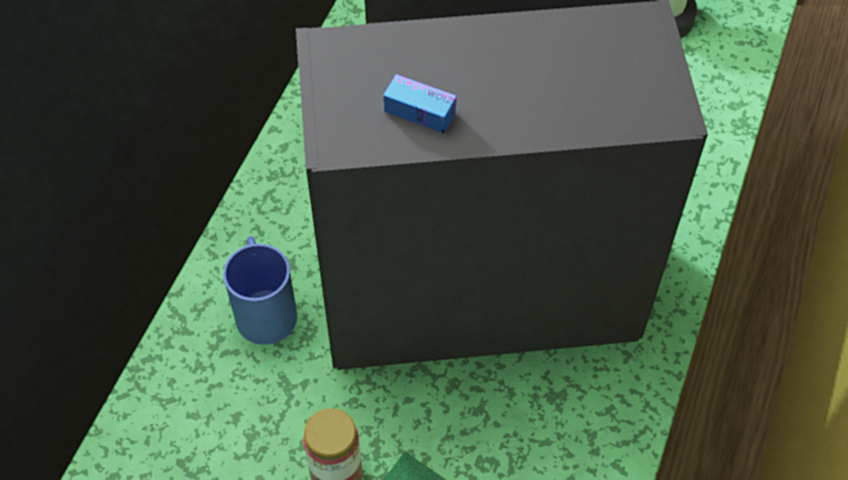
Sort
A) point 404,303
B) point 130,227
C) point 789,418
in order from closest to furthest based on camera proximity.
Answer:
1. point 404,303
2. point 130,227
3. point 789,418

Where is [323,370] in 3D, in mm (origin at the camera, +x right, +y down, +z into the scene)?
(-126, 164, 1529)

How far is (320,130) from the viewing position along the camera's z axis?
1199mm

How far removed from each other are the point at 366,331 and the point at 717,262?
0.493 m

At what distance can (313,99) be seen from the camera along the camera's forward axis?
1220mm

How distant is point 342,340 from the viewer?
1.465 metres

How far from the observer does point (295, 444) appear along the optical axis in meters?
1.475

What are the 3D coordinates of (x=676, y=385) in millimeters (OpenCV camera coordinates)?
(315, 182, 1518)

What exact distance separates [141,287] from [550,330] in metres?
0.716

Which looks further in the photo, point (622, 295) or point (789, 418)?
point (789, 418)

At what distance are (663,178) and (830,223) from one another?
3.895 ft

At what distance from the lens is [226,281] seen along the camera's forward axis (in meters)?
1.467

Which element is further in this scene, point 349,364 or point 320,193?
point 349,364

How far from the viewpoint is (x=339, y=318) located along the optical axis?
141.9 cm

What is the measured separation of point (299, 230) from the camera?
1642mm

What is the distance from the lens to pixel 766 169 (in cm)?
255.7
